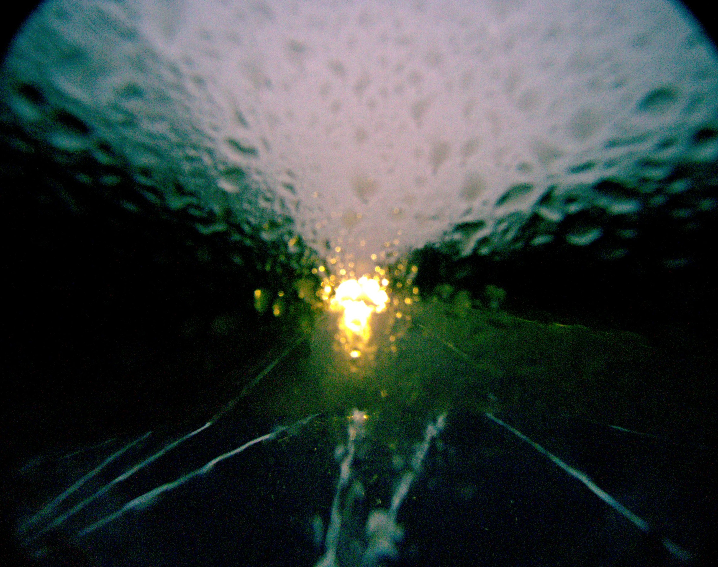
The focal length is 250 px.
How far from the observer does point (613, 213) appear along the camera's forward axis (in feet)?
36.1

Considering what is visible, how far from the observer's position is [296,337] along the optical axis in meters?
8.22

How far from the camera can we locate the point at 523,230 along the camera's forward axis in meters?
16.5

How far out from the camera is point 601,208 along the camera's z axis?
12.5 meters

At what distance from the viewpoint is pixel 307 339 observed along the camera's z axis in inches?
306

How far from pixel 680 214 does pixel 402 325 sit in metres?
11.0

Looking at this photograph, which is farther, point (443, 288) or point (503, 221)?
point (443, 288)

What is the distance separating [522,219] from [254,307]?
780 inches

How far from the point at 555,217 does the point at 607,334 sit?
10149 mm

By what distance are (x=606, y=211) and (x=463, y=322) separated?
8247mm

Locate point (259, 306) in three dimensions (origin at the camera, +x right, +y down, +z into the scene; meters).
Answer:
(-6.61, 1.29, 16.52)

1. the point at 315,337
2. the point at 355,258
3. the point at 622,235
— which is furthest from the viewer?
the point at 622,235

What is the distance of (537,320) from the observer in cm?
992

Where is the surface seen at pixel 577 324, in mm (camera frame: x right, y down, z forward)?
(8351, 1454, 9680)

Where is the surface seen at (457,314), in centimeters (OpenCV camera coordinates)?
(506, 145, 1315)

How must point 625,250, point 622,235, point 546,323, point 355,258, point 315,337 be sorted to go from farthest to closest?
point 622,235
point 625,250
point 546,323
point 315,337
point 355,258

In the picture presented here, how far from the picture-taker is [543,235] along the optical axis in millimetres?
15344

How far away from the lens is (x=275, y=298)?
20.5 meters

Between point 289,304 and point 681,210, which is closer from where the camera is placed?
point 681,210

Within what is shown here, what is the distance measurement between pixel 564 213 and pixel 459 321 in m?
9.76

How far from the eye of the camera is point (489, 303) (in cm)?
1703

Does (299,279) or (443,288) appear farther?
(443,288)

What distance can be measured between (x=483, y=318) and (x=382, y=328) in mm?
5013
